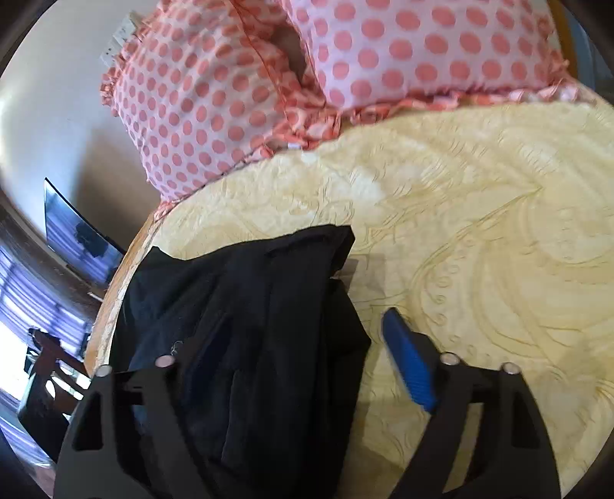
[request] Please report the distance between the lens and the pants at (x=250, y=326). Use centimeters. (Use "none" if it's out of view.)
[reply] Roughly 11.9 cm from the viewpoint.
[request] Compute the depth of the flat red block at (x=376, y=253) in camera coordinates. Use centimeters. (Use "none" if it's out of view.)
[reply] none
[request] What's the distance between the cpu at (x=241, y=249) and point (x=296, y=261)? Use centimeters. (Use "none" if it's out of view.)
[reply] none
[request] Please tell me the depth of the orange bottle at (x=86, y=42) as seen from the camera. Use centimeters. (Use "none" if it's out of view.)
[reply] none
[request] How far back from point (x=358, y=444) is point (x=155, y=194) along the optical axis? Use centimeters.
[reply] Around 60.0 cm, I think.
[request] Compute the depth of point (x=306, y=217) in camera coordinates. Use centimeters.
[reply] The camera is 20.5 cm from point (x=306, y=217).
